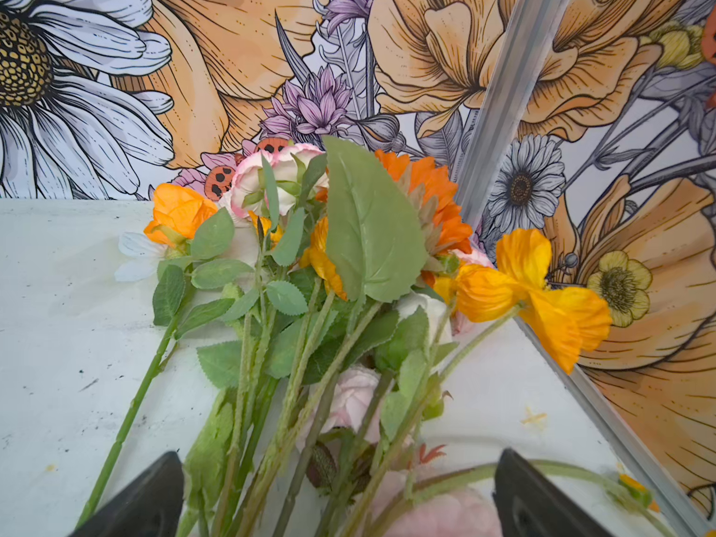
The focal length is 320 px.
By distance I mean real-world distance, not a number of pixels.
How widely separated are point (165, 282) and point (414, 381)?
0.22 metres

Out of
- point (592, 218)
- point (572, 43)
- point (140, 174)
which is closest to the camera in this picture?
point (592, 218)

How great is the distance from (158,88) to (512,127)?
0.44 metres

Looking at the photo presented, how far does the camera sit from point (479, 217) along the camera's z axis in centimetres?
50.3

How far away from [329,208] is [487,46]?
364 mm

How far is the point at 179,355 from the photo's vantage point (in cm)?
22.2

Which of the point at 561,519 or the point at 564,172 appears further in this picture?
the point at 564,172

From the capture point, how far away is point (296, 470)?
0.17 metres

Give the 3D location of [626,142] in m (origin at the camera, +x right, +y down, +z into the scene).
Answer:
(0.239, -0.104, 0.302)

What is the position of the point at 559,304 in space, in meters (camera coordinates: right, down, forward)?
(0.102, 0.018, 0.165)

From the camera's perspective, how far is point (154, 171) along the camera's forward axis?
40.0 centimetres

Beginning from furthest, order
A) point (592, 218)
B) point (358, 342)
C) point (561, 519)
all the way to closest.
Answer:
1. point (592, 218)
2. point (358, 342)
3. point (561, 519)

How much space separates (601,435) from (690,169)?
0.654 feet

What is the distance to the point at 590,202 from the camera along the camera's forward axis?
13.12 inches

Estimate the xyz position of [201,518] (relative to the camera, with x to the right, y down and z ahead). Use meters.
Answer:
(-0.071, 0.105, 0.132)

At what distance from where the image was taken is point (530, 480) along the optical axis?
0.257ft

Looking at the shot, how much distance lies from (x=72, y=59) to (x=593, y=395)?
0.61 metres

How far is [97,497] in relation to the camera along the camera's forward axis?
14.9cm

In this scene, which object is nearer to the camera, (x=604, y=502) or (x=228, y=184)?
(x=604, y=502)

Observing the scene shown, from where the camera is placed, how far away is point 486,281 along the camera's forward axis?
0.607 ft

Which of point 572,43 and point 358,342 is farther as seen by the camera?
point 572,43

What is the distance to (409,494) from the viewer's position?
0.13 meters

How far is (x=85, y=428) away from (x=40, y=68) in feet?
1.19
